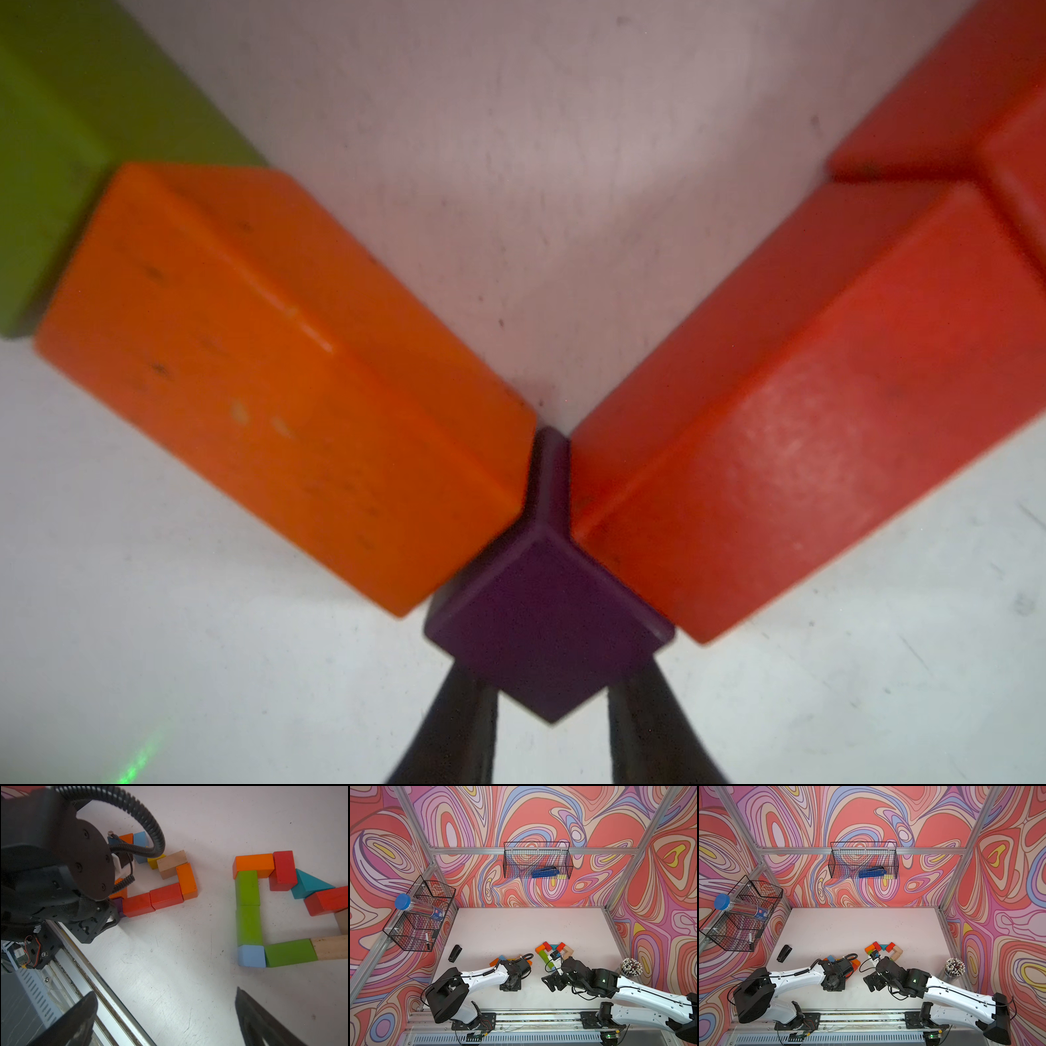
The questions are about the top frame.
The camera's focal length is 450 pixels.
> How far away from the viewer does point (630, 609) sit, in centimeters?
6.5 centimeters.
> What's the z-distance of the red brick located at (826, 417) from the camera, in centimeters?
5.3 centimeters.
> Of point (1008, 513) and the purple cube located at (546, 625), which is a longer way from the camera?
Point (1008, 513).
> Is it the case that point (618, 688) is closer to the camera than point (411, 672)? Reply YES or NO.
YES.
> In this image, is the orange brick located at (282, 377) over 10 centimeters away from the camera? Reply YES or NO.
NO.
